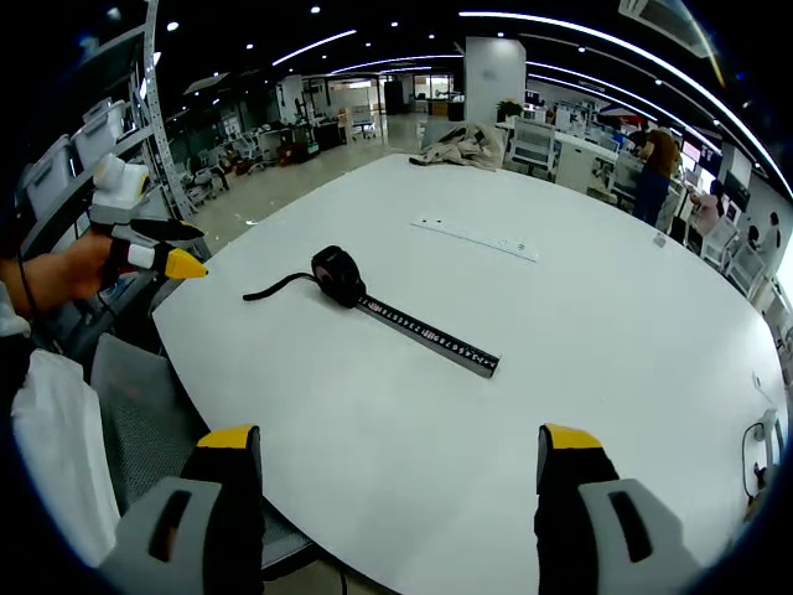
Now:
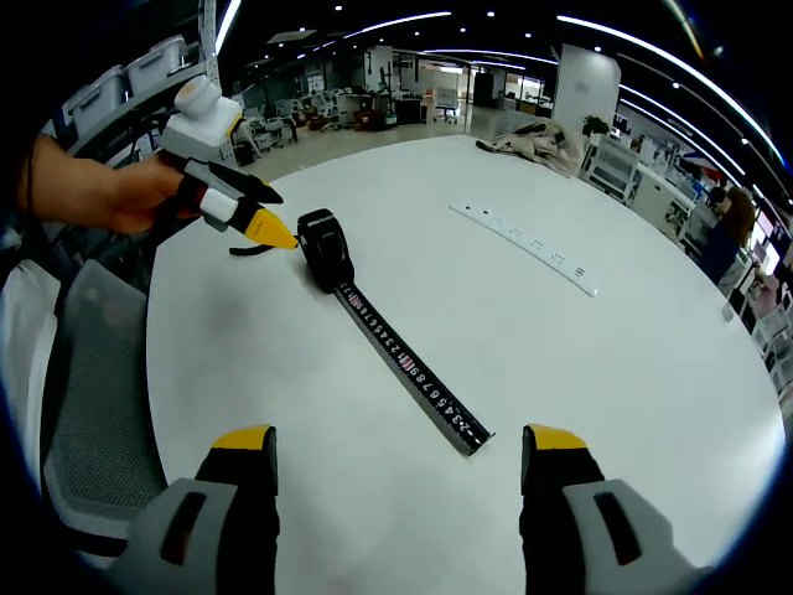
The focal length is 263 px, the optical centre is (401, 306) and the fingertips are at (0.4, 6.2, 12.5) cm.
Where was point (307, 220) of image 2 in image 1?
[324, 256]
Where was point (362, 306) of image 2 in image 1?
[382, 309]
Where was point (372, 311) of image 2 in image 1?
[391, 310]
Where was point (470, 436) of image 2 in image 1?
[486, 364]
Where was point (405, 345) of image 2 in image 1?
[424, 323]
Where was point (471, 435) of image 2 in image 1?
[487, 363]
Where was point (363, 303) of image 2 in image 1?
[382, 306]
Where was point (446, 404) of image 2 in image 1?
[465, 350]
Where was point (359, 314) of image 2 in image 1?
[382, 315]
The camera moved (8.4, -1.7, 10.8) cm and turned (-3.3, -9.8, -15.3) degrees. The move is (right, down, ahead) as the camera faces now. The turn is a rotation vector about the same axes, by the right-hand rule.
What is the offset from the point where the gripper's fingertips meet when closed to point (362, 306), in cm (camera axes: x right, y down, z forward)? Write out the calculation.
Match in image 1: (382, 309)
Lens distortion: small
With the camera's turn undone = (382, 309) rotated by (3.3, 9.8, 15.3) degrees = (428, 295)
Parallax in x = 428 - 362 = 66 px
Pixels from centre = 428 - 401 = 27 px
Depth = (focal length * move right - pixels from centre * move ahead) / parallax = (263 * 8.4 - 27 * 10.8) / 66 = (2209.2 - 291.6) / 66 = 1917.6 / 66 = 29.1 cm
Right of the camera = (x - centre x) * depth / focal length = (362 - 401) * 29.1 / 263 = -4.3 cm
Down from the camera = (y - centre y) * depth / focal length = (306 - 306) * 29.1 / 263 = 0.0 cm
Offset = (right, down, depth) - fingertips = (-4.3, 0.0, 29.1) - (0.4, 6.2, 12.5) = (-4.7, -6.2, 16.6) cm
Between the fingers? no
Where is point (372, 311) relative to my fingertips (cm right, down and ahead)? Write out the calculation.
Match in image 1: (391, 310)
Lens distortion: small
With the camera's turn undone = (391, 310) rotated by (3.3, 9.8, 15.3) degrees = (437, 298)
Parallax in x = 437 - 372 = 65 px
Pixels from centre = 437 - 401 = 36 px
Depth = (focal length * move right - pixels from centre * move ahead) / parallax = (263 * 8.4 - 36 * 10.8) / 65 = (2209.2 - 388.8) / 65 = 1820.4 / 65 = 28.0 cm
Right of the camera = (x - centre x) * depth / focal length = (372 - 401) * 28.0 / 263 = -3.1 cm
Down from the camera = (y - centre y) * depth / focal length = (311 - 306) * 28.0 / 263 = 0.5 cm
Offset = (right, down, depth) - fingertips = (-3.1, 0.5, 28.0) - (0.4, 6.2, 12.5) = (-3.5, -5.7, 15.5) cm
Between the fingers? no
